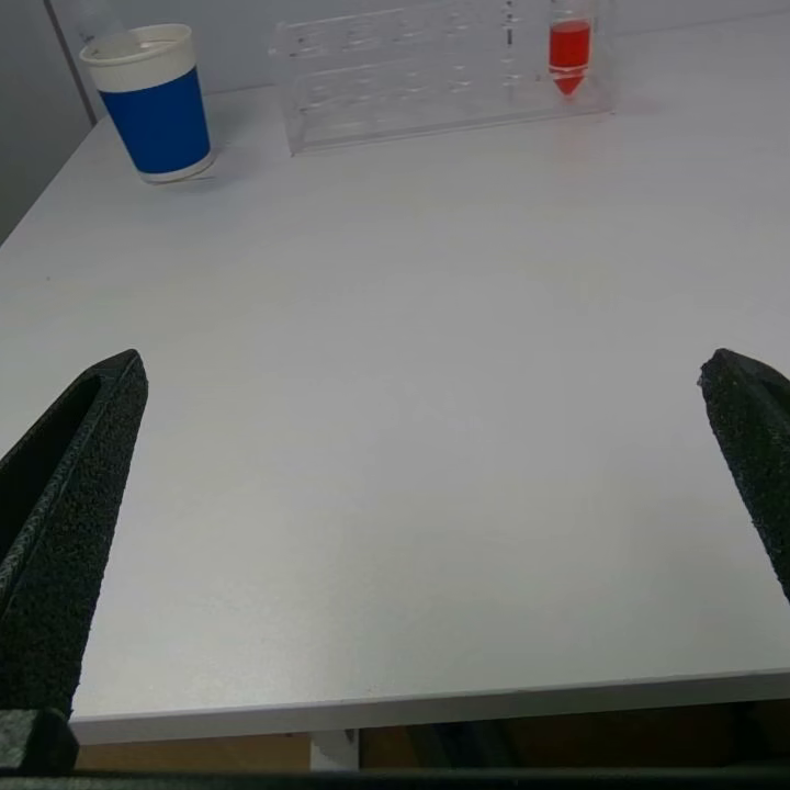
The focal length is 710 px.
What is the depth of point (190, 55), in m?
0.494
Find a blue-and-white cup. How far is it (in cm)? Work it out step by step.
Pixel: (140, 61)
Edge pixels: (110, 113), (200, 96)
Size in pixels = sqrt((200 - 110)^2 + (113 - 96)^2) = 92 px
Physical size ≈ 6.4 cm
Depth = focal length * physical size / size in pixels = 710 * 6.4 / 92 = 49.4 cm
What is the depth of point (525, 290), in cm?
36.2
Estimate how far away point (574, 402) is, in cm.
29.7
